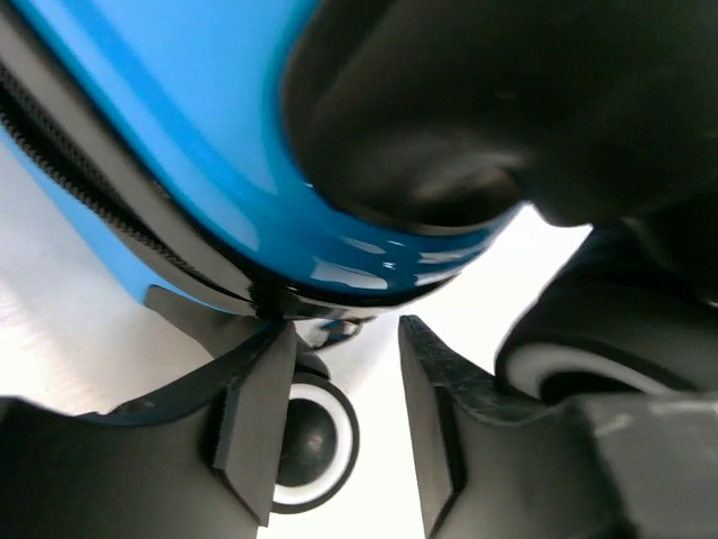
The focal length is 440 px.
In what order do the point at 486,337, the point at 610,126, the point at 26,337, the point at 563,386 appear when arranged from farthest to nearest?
the point at 486,337, the point at 26,337, the point at 563,386, the point at 610,126

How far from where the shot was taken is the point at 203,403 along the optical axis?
74 mm

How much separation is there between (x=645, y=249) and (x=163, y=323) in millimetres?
195

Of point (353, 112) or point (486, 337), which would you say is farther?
point (486, 337)

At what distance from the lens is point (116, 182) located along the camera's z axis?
8.6 cm

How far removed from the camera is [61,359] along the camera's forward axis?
0.587 ft

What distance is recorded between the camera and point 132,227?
0.097 m

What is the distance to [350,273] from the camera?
96 millimetres

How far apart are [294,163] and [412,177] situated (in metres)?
0.020

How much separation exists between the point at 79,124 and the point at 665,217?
0.318 feet

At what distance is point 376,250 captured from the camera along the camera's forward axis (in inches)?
3.55

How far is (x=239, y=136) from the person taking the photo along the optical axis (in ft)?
0.240

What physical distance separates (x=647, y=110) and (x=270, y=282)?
74mm

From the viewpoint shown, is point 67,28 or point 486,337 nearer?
point 67,28

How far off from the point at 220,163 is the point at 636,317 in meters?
0.072

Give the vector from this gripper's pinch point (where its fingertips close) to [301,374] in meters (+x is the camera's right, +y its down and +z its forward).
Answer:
(-0.020, 0.025, 0.034)

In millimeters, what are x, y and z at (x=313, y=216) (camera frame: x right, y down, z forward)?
(-9, -11, 83)

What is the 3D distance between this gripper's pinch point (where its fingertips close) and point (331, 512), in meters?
0.124

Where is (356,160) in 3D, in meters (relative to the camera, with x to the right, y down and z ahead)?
(-0.001, -0.018, 0.070)

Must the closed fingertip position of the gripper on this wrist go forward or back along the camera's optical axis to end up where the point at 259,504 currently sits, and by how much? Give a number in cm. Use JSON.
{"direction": "back", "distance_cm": 5.7}

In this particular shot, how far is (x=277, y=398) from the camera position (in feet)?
0.368

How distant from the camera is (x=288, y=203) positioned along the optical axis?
0.081 meters

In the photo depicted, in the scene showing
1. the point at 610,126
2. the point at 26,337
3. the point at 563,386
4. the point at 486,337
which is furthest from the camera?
the point at 486,337

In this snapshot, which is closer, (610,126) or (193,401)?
(610,126)

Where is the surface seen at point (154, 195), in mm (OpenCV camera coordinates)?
(-41, -16, 85)

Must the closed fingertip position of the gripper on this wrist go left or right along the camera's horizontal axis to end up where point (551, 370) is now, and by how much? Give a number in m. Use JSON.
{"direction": "right", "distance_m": 0.038}

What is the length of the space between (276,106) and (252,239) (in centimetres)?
2.9
